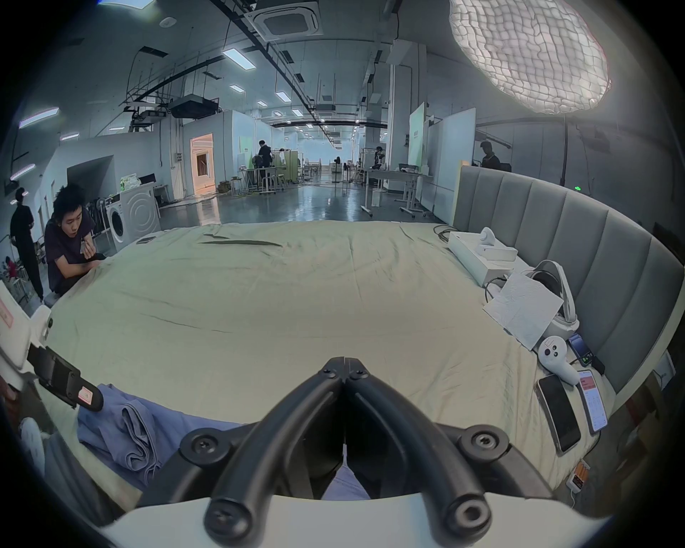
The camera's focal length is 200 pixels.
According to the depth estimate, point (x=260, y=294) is 1.5 feet from the camera.
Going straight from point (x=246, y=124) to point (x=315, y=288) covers 26.1 feet.
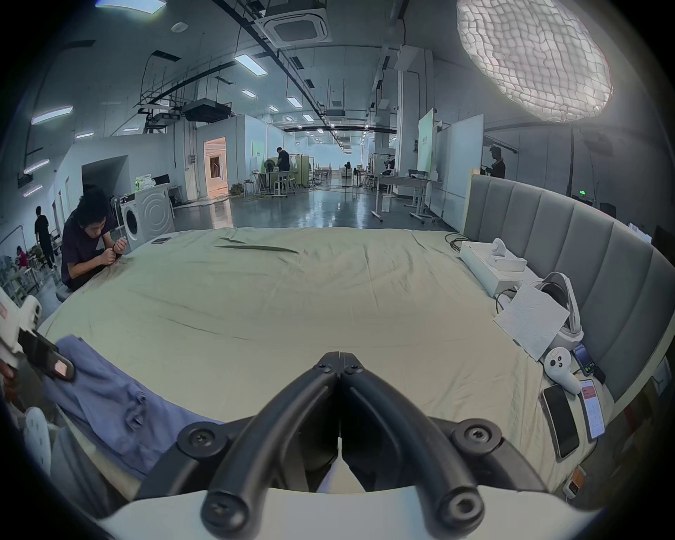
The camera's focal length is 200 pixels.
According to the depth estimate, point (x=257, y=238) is 2.8 feet from the camera.
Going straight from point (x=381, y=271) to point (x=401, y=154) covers 18.7 feet.
